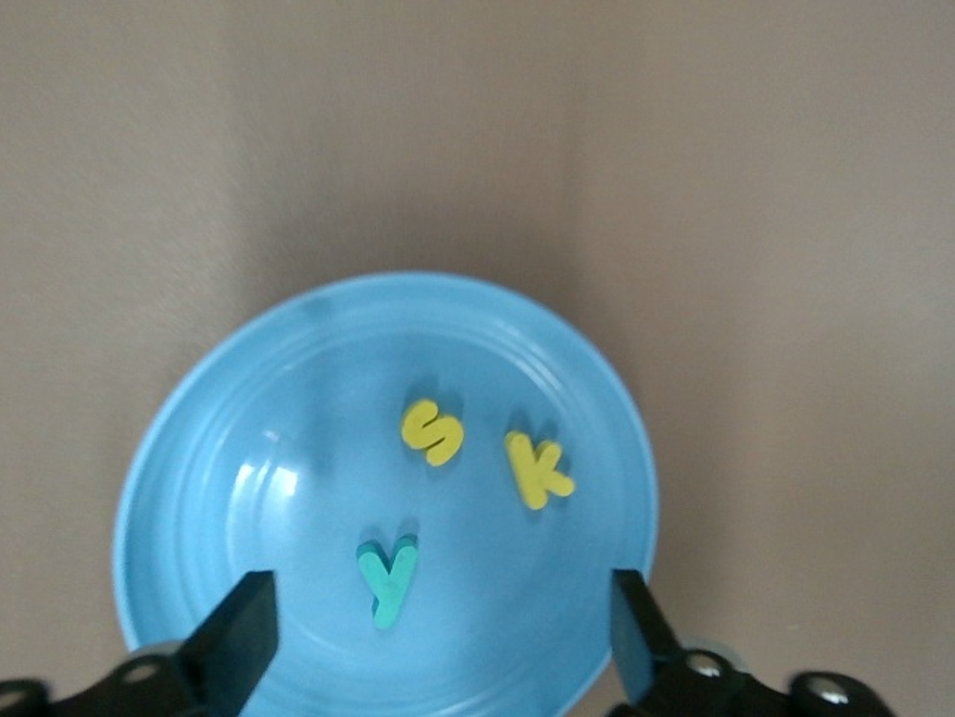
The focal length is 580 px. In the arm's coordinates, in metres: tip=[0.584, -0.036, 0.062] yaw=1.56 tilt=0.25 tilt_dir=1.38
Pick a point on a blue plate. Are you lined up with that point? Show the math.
Blue plate: pixel (273, 463)
Spot straight below the gripper: (415, 501)
Offset right in the picture ≈ -0.052 m
Offset up in the picture ≈ 0.019 m
Picture right, in the arm's axes = (cos(yaw), sin(yaw)) = (cos(1.56), sin(1.56)) = (0.011, 1.000)
Picture up, in the arm's axes = (-sin(yaw), cos(yaw)) = (-1.000, 0.011)
Move = offset right × picture right + offset up × picture up = -0.052 × (0.011, 1.000) + 0.019 × (-1.000, 0.011) = (-0.020, -0.052) m
Goal = tip + move = (0.584, -0.036) + (-0.020, -0.052) = (0.564, -0.088) m
Length of the move = √((-0.020)² + (-0.052)²) = 0.056 m
Lined up (within 0.02 m)? 0.056 ≥ 0.02, so no
